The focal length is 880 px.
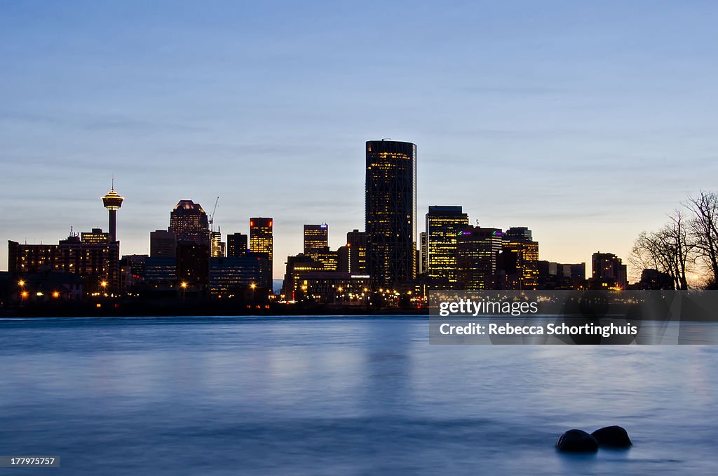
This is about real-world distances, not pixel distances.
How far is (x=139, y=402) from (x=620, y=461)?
21501 millimetres

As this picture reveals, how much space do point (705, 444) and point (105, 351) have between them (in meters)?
57.8

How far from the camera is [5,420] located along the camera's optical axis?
32281mm

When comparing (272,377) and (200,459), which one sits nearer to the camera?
(200,459)

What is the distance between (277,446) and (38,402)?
15760 mm

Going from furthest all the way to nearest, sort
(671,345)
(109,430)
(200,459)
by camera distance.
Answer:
(671,345) → (109,430) → (200,459)

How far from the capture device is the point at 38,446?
1072 inches

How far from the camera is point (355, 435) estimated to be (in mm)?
28969

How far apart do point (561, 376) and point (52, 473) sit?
3151 cm

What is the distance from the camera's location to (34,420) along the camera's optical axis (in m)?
32.5

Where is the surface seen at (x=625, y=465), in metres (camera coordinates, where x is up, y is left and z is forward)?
(-5.94, -6.97, 23.06)

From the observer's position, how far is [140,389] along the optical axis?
42.6 m

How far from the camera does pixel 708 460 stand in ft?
79.8

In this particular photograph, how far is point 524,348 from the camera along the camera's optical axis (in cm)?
7494

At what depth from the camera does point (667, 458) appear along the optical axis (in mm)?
24734

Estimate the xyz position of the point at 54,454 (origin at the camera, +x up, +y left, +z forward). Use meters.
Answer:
(-6.29, 8.86, 25.66)

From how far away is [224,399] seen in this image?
38500 mm

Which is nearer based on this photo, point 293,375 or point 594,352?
point 293,375

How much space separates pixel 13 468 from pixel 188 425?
8751 millimetres

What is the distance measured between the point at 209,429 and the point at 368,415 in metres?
6.68

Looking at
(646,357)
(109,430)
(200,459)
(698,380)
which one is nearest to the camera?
(200,459)

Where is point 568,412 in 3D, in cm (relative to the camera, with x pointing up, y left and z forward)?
(-670, -805, 3394)

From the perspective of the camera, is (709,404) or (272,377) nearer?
(709,404)
